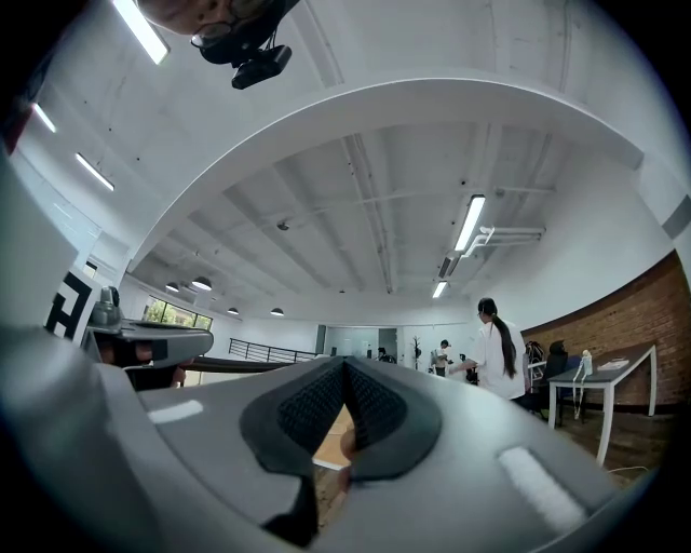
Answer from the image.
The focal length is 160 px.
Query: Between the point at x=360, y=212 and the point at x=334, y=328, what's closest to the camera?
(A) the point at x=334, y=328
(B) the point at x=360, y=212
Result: (B) the point at x=360, y=212
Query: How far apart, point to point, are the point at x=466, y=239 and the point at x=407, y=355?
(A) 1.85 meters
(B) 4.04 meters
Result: (B) 4.04 meters
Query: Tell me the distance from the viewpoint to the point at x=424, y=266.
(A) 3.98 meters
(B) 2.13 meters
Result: (A) 3.98 meters
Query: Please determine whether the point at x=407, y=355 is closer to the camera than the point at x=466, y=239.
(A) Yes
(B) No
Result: (B) No
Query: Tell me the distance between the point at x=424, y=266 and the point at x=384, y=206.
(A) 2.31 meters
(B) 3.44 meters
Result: (A) 2.31 meters
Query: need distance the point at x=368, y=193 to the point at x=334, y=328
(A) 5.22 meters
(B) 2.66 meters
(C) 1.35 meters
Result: (A) 5.22 meters
